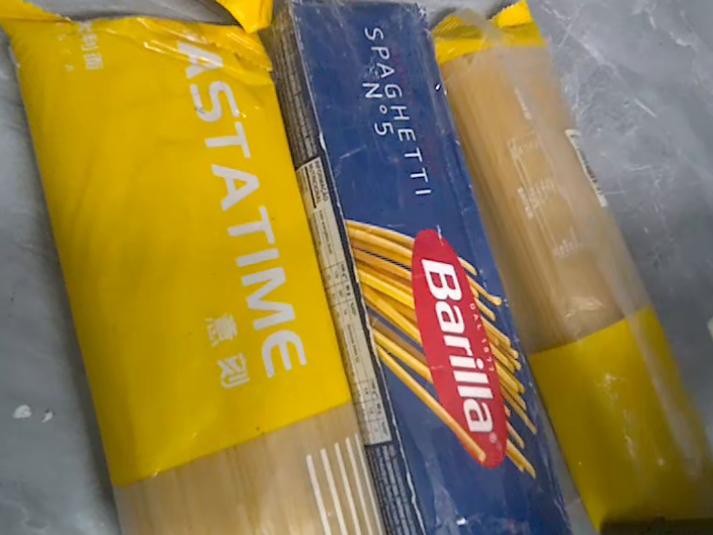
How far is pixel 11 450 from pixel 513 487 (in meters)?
0.163

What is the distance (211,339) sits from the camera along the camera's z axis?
0.715 feet

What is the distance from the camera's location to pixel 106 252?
0.213m

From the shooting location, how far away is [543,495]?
0.254 m

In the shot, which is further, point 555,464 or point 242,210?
point 555,464

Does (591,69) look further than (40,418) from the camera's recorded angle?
Yes

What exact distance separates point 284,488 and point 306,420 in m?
0.021

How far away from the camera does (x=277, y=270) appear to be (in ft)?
0.756

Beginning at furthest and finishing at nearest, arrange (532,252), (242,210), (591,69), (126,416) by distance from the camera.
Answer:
(591,69)
(532,252)
(242,210)
(126,416)

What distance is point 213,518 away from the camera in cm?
20.7

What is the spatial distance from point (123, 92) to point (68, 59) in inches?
0.76

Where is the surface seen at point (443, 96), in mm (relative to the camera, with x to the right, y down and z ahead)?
(36, -67, 281)

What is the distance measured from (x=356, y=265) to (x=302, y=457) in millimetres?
63

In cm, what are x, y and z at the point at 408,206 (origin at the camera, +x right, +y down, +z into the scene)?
(1.9, -2.1, 25.3)

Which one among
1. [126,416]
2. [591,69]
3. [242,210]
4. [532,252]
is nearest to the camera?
[126,416]

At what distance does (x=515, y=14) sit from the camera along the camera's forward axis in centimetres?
32.7

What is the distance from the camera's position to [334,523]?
0.728ft

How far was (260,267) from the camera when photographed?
22.8 cm

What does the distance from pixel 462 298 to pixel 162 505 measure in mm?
121

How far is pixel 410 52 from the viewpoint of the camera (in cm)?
27.6

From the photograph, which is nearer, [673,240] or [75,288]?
[75,288]

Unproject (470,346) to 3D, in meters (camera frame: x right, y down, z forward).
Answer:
(0.042, 0.027, 0.251)
